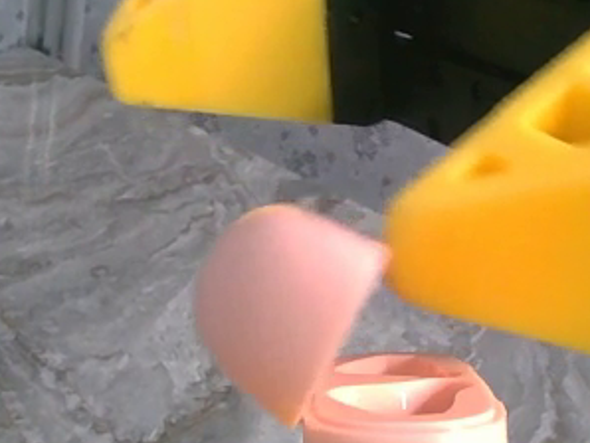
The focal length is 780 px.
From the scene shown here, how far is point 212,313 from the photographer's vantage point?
0.266 ft

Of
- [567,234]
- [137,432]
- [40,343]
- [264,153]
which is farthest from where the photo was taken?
[264,153]

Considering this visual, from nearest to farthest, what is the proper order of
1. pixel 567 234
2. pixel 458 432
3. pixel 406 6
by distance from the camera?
pixel 458 432 < pixel 567 234 < pixel 406 6

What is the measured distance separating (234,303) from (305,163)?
0.73 m

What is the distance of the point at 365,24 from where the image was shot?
0.20 m

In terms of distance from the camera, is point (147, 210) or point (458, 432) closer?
point (458, 432)

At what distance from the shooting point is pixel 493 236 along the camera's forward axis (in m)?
0.09

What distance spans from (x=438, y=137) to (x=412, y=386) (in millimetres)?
128

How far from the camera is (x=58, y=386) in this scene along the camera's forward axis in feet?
1.54

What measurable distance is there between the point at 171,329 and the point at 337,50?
14.31 inches

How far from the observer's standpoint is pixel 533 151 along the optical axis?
9.4cm

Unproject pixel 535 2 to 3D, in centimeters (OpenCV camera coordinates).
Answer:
(5.2, -4.7, 16.2)

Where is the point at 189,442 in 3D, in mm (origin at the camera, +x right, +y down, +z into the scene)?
(-60, 127, 457)

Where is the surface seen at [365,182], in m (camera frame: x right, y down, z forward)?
(0.072, -0.039, 0.787)

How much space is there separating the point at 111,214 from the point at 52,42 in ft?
1.07

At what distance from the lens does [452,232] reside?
0.10 meters

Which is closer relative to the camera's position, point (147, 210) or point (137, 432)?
point (137, 432)

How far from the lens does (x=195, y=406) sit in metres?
0.48

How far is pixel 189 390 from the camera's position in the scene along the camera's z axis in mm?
489

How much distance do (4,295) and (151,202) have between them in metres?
0.15

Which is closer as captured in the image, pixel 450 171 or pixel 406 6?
pixel 450 171

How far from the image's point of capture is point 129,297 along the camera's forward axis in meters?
0.55

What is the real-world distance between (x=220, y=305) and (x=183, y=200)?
581mm
